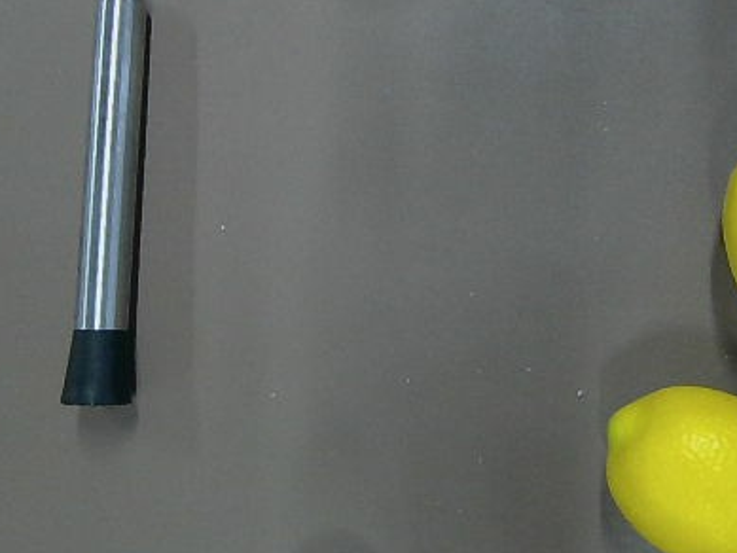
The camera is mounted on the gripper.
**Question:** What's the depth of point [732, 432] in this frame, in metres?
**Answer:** 0.322 m

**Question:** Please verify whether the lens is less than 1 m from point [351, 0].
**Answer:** yep

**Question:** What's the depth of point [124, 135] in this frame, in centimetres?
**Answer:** 42.6 cm

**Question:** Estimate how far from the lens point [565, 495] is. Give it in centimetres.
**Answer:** 38.6 cm

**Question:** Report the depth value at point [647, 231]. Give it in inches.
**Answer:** 15.1 in

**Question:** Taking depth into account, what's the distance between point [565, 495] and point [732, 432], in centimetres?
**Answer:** 8.8 cm

